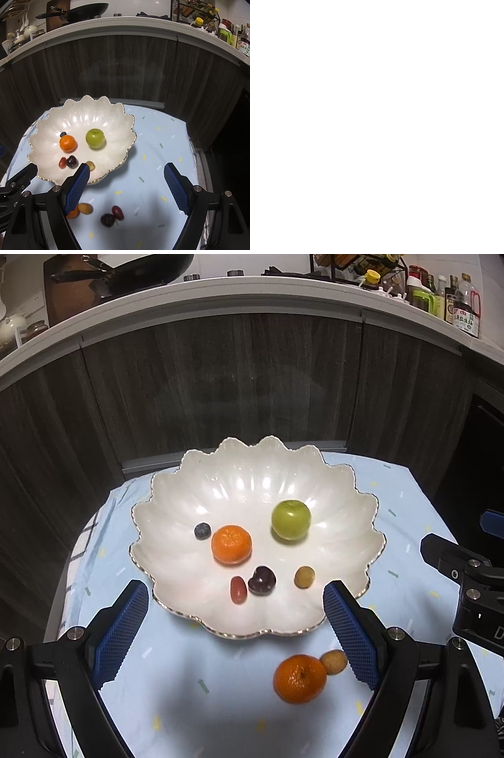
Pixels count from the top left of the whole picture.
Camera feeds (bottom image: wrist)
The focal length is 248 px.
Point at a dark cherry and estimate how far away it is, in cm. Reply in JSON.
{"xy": [262, 579], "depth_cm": 24.8}
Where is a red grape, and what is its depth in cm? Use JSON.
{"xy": [237, 589], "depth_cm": 24.8}
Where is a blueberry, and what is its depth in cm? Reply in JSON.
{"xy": [202, 530], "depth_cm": 30.9}
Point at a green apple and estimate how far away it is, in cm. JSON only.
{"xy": [290, 520], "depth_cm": 27.8}
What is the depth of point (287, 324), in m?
0.37
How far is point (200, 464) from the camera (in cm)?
34.8
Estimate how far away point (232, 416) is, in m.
0.51
